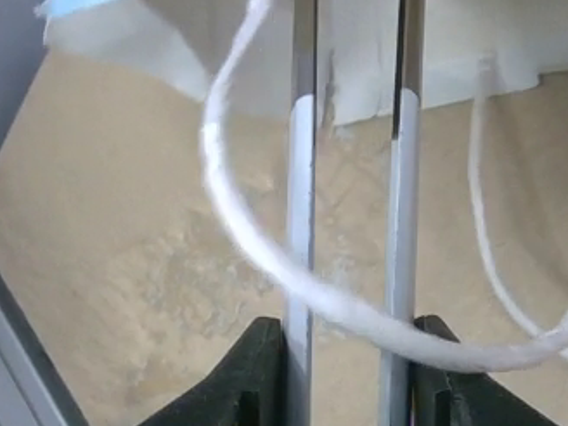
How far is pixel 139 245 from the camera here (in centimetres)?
35.9

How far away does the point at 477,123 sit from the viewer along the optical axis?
25.1cm

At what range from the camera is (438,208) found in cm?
25.8

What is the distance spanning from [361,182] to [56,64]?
0.693 feet

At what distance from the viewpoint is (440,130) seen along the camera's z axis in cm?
26.0

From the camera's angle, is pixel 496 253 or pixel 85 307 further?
pixel 85 307

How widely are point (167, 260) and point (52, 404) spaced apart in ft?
0.360

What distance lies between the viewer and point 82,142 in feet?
1.292

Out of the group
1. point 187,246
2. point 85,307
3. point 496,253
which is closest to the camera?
point 496,253

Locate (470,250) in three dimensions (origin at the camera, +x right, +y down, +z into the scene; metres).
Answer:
(0.063, 0.013, 0.249)

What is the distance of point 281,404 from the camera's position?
0.378 ft

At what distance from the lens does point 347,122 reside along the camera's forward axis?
11.23 inches

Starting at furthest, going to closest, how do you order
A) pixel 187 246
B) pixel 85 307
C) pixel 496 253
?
pixel 85 307
pixel 187 246
pixel 496 253

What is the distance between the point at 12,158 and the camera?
0.434m

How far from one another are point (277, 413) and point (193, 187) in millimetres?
236

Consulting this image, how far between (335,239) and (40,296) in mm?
196

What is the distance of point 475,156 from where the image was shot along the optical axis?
251mm

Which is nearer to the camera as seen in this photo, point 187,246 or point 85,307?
point 187,246

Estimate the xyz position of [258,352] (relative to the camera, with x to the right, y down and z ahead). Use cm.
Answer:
(-0.4, 2.3, 12.1)

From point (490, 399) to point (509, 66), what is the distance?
0.173 metres

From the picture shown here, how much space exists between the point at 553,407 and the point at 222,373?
152 mm

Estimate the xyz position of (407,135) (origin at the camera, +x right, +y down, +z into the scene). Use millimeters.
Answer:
(26, -16, 156)
